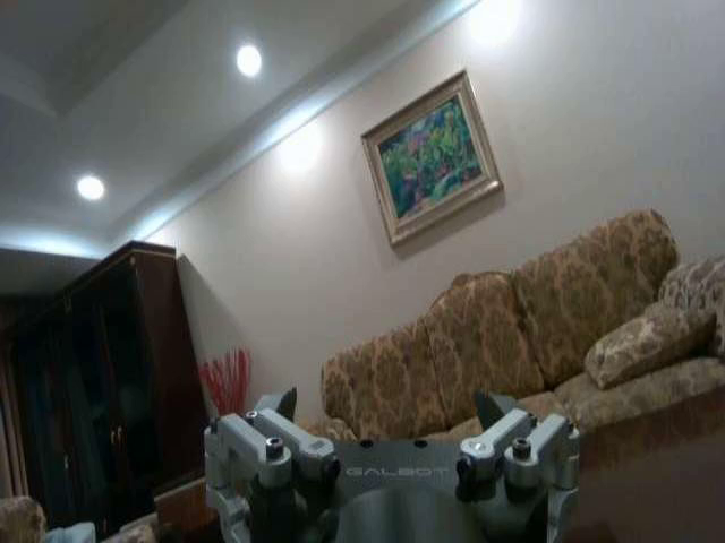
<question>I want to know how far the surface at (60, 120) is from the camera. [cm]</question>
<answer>228 centimeters, roughly.</answer>
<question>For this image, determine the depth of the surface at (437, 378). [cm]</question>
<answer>Somewhere near 213 centimeters.</answer>
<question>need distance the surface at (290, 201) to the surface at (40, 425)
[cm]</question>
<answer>Best guess: 253 centimeters.</answer>
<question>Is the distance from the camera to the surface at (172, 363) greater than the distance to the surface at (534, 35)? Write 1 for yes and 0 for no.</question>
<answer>1</answer>
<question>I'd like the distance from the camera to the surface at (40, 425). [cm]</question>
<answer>Its depth is about 305 centimeters.</answer>
